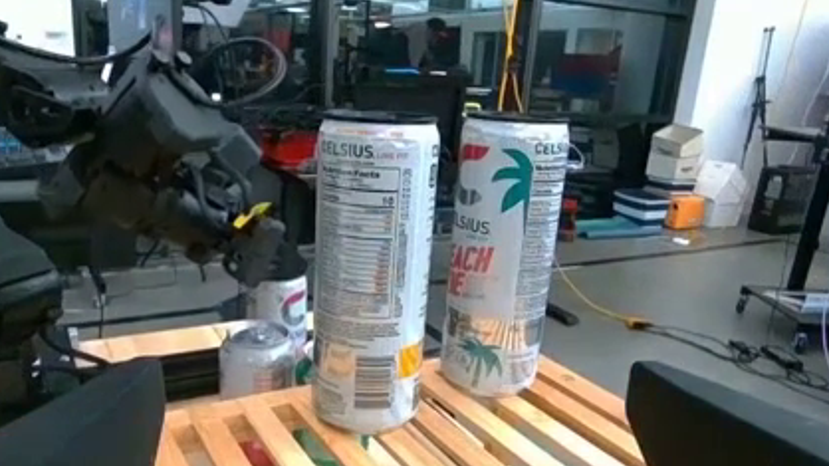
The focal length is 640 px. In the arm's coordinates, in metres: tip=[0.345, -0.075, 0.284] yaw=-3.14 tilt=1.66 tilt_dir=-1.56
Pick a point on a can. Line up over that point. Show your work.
Can: at (375, 145)
Spot straight below the gripper: below the image
Error right in the image ~ -0.003 m
Error up in the image ~ 0.185 m
Image right, in the arm's axes = (cos(yaw), sin(yaw)) = (cos(-3.14), sin(-3.14)) = (-1.000, -0.002)
Image up, in the arm's axes = (-sin(yaw), cos(yaw)) = (0.002, -1.000)
Move = error right * image right + error up * image up = -0.003 * (-1.000, -0.002) + 0.185 * (0.002, -1.000) = (0.003, -0.185) m
Target = tip + move = (0.345, -0.075) + (0.003, -0.185) = (0.348, -0.260) m
Distance to move = sqrt(0.003**2 + (-0.185)**2) = 0.185 m
Lined up before the move (within 0.02 m)? 0.185 >= 0.02, so no
